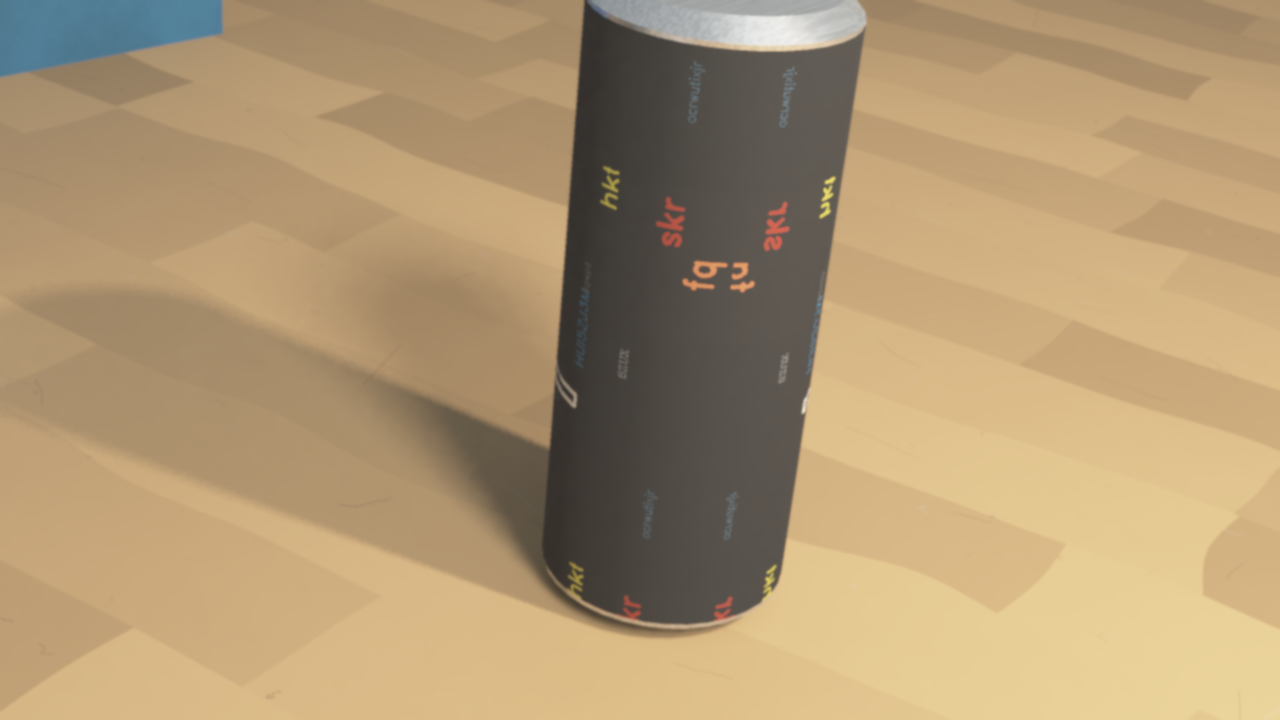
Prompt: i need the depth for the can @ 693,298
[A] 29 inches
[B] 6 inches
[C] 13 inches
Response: C

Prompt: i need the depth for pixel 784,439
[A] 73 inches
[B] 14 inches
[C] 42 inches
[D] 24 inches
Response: B

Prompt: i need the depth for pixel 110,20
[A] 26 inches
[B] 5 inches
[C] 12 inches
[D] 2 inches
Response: A

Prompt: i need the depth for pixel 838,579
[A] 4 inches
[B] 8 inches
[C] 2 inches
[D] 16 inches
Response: D

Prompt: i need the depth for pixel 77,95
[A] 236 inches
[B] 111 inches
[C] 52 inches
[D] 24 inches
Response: D

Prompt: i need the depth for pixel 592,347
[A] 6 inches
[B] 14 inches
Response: B

